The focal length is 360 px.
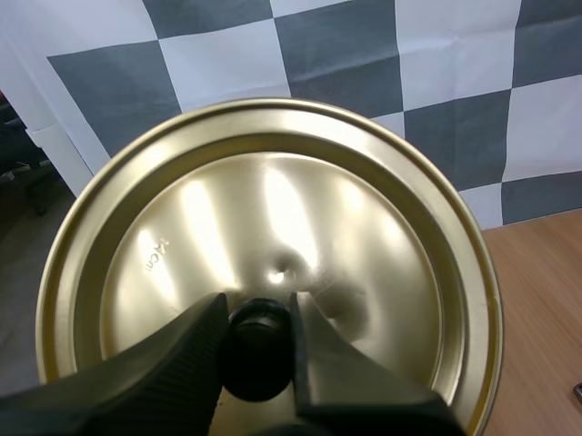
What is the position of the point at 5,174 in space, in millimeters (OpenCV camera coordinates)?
(-2600, -379, 3123)

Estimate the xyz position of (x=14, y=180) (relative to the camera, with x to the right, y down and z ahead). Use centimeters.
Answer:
(-247.9, -32.4, 306.4)

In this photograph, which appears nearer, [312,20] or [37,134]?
[312,20]

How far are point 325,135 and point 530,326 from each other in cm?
47.2

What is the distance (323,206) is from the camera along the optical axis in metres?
0.152

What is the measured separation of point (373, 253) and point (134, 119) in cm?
48.2

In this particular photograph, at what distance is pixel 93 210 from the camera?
15.0 centimetres

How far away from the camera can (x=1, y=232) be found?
8.003ft

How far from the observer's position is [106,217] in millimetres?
149

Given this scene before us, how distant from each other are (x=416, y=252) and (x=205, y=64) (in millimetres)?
430

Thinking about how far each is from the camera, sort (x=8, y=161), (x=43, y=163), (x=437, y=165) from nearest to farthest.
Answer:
(x=437, y=165) → (x=8, y=161) → (x=43, y=163)

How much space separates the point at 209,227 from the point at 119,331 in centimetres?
6.0

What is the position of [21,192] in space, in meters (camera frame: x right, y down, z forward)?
(-2.257, -0.206, 2.862)

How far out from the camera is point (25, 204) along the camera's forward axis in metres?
2.680

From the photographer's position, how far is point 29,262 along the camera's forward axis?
2110mm

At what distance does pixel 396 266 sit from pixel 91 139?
1.792 ft

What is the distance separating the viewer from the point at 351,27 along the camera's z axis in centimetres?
46.0

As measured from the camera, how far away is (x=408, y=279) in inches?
5.89

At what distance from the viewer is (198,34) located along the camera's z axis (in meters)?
0.457

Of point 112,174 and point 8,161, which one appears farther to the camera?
point 8,161

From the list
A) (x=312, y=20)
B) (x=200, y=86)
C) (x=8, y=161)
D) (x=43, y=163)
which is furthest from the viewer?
(x=43, y=163)

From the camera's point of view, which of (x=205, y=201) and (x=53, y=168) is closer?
(x=205, y=201)

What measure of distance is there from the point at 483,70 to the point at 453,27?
2.99 inches
